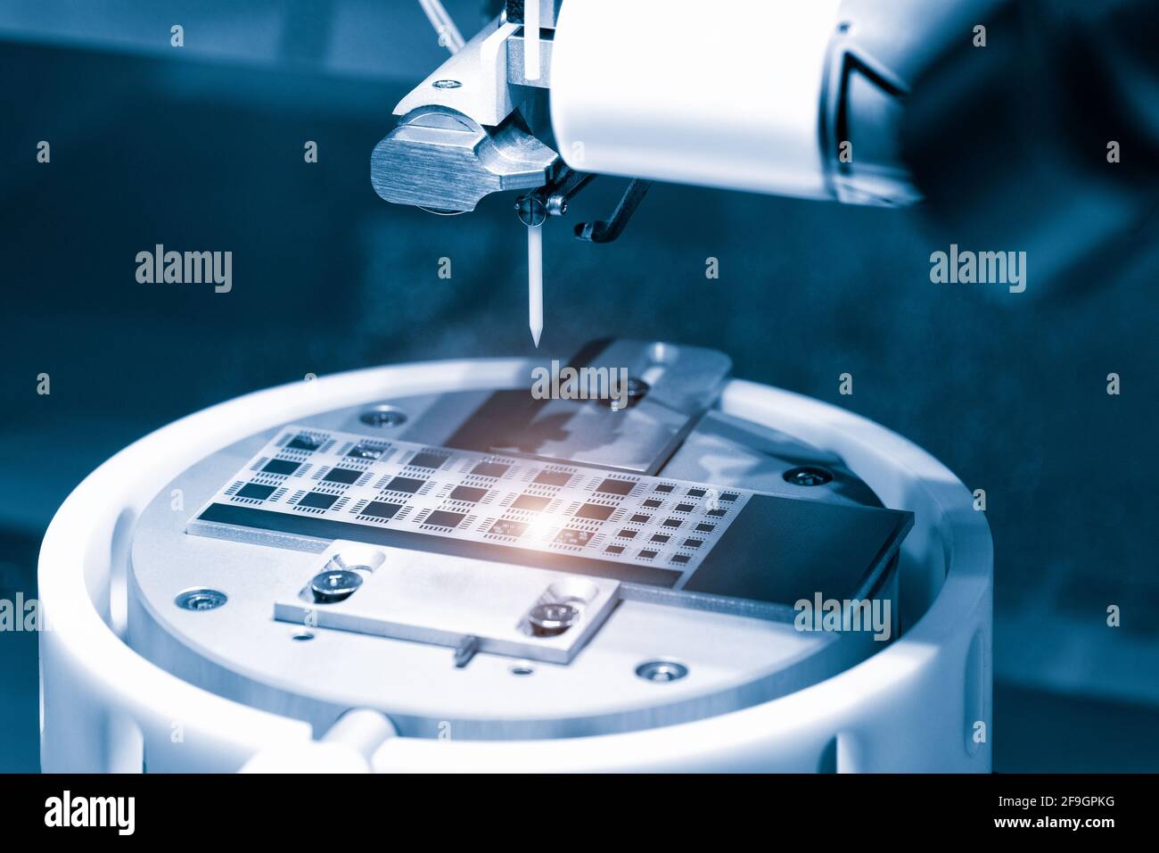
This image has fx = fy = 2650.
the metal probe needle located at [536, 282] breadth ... 0.3 centimeters
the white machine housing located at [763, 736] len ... 17.8 centimeters
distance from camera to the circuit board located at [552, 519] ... 54.1 centimeters
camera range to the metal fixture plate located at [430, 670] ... 49.4 centimeters
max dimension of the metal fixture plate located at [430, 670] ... 14.2 centimeters
